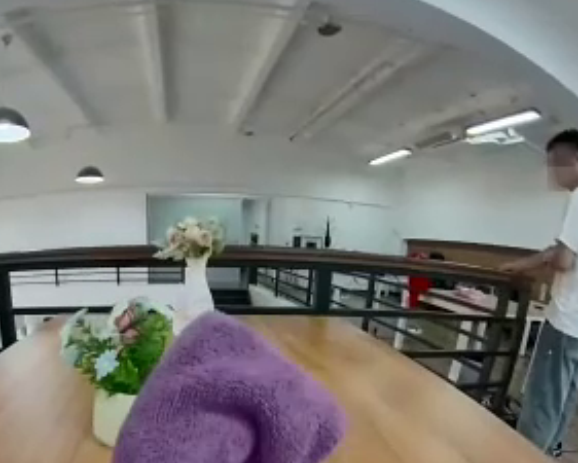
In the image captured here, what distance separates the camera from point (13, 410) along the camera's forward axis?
0.271 metres

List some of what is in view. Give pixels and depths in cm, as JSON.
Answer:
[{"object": "purple cloth", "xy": [210, 420], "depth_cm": 8.4}]

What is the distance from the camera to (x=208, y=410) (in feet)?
0.280

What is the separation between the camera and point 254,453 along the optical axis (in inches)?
3.42

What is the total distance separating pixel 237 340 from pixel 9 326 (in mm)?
1301

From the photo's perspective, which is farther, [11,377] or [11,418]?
[11,377]

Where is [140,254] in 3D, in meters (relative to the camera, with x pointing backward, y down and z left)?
(-1.006, 0.058, 0.499)

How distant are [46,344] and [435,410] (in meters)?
0.847

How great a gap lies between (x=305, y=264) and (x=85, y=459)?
1.025 m

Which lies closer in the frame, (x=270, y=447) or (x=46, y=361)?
(x=270, y=447)

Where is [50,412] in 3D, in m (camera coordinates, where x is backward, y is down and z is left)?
(-0.294, 0.245, 0.325)

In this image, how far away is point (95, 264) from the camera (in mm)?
967

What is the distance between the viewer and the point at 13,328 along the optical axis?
850 millimetres

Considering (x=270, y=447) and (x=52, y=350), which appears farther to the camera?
(x=52, y=350)

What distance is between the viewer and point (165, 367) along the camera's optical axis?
0.092m

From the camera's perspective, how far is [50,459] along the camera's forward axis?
20.7 cm

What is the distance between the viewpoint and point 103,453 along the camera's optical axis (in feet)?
0.812

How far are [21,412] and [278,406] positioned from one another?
1.470 feet
